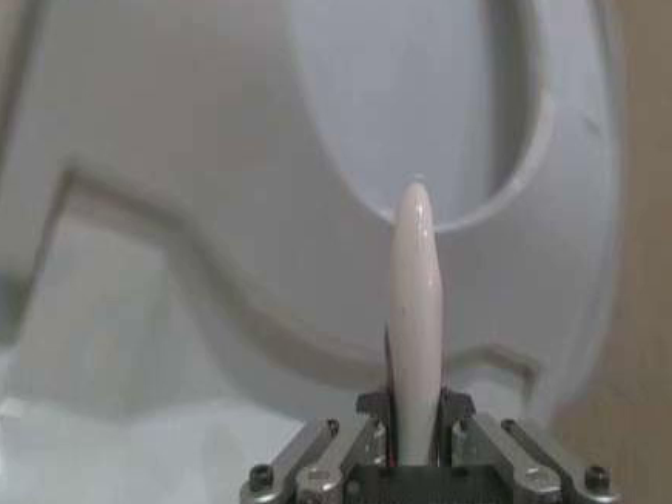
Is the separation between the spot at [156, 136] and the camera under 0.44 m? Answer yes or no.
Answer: yes
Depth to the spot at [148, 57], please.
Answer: Maybe 0.254 m.
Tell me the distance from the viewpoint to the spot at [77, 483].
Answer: About 0.237 m from the camera.
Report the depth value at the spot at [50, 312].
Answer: I'd say 0.257 m.
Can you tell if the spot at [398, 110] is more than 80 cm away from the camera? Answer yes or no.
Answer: no
